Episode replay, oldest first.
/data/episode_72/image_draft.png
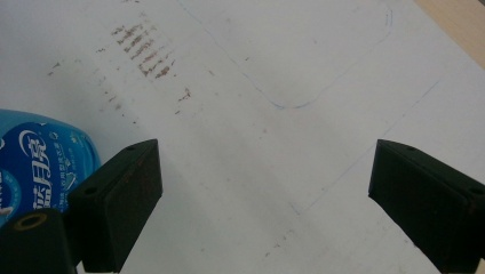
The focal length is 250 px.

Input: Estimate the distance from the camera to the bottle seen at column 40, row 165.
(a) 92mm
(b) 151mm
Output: b
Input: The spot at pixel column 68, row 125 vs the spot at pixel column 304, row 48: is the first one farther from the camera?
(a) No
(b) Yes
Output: a
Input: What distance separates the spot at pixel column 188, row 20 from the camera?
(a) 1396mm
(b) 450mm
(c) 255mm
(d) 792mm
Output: c
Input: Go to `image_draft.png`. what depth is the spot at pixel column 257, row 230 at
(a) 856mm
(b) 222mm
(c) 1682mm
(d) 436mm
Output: b
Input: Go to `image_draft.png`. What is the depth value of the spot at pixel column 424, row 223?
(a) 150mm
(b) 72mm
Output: b
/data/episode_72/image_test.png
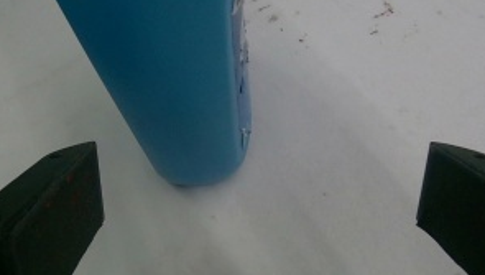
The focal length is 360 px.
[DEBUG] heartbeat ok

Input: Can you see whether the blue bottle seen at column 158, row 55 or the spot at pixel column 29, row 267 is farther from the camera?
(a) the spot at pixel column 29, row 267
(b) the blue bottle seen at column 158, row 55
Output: b
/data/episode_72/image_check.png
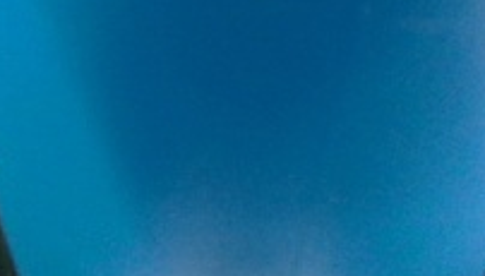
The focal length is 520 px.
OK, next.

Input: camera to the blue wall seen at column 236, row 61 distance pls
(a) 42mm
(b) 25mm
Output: a
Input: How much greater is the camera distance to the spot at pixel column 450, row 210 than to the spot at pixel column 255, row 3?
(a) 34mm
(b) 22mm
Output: b
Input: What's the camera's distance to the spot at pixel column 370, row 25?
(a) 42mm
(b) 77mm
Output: a
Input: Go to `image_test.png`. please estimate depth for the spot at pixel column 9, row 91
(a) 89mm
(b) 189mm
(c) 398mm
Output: b
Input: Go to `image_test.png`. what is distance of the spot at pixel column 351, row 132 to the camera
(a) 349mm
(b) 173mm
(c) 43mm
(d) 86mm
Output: b
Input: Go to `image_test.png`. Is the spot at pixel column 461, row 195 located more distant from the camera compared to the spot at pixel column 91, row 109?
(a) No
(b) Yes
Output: a
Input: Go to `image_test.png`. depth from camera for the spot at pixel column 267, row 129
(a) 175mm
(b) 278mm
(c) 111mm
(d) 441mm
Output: a
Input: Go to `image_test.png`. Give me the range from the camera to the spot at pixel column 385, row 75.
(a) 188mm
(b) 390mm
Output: a
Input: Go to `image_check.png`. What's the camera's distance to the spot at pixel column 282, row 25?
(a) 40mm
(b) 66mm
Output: a
